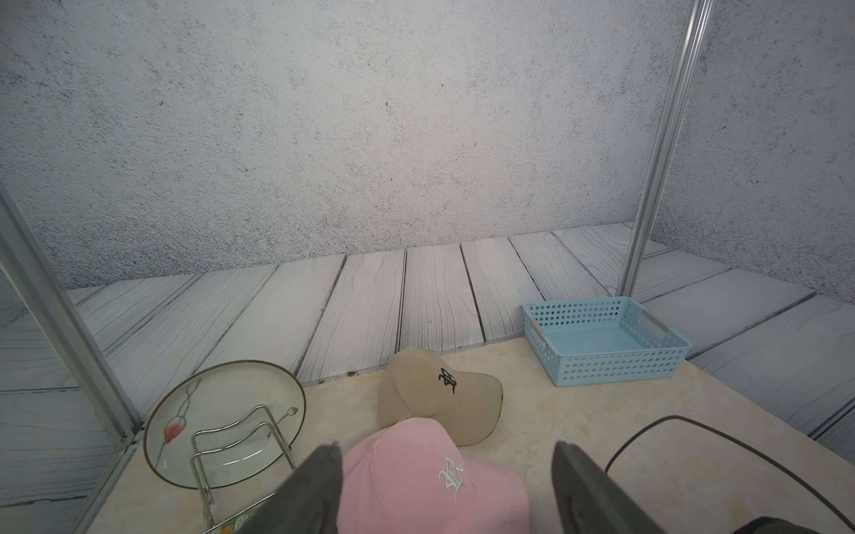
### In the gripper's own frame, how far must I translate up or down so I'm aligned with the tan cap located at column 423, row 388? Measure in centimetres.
28.8 centimetres down

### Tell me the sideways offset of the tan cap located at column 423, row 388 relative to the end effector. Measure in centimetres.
2.4 centimetres to the left

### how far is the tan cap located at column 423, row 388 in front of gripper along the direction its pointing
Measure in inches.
12.3 inches

